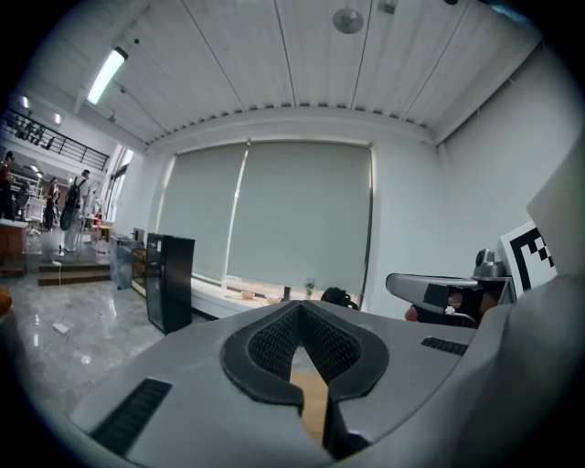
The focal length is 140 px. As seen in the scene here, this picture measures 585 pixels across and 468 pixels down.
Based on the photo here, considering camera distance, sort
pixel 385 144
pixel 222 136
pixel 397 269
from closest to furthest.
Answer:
pixel 397 269 → pixel 385 144 → pixel 222 136

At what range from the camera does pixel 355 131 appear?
1.46m

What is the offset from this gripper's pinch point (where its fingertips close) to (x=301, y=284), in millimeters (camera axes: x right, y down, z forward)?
(38, 552, 1431)

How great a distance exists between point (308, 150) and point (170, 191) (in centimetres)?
249.5

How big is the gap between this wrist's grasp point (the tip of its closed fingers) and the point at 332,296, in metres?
1.39

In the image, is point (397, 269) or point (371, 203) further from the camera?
point (371, 203)

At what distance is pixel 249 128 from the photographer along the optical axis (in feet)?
5.39

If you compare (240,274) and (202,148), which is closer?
(240,274)

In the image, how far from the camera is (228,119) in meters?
1.57

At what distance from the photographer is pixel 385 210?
1.32 metres

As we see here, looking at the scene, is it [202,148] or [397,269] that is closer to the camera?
[397,269]

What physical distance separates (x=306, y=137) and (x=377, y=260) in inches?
68.29

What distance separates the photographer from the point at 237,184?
175.3 centimetres

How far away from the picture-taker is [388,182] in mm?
1344

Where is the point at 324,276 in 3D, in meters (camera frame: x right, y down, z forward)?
(0.314, 0.502, 1.518)

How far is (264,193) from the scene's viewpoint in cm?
168.2

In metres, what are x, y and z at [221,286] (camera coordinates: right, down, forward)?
(-1.007, 0.724, 1.647)

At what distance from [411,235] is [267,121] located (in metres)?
2.25

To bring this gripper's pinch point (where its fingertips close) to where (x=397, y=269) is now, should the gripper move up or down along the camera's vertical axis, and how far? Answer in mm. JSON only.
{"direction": "down", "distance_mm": 333}

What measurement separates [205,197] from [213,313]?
1.61 m

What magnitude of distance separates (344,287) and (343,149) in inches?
67.92

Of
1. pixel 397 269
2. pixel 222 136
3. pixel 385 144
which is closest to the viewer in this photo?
pixel 397 269

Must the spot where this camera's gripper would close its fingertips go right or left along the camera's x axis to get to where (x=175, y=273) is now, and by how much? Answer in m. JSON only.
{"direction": "left", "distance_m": 1.231}

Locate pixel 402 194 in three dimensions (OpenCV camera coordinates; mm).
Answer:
(1183, -430, 1310)

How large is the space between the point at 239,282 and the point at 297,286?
30.92 inches

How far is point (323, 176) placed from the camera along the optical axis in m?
1.61

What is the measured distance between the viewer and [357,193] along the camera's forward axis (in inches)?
60.90
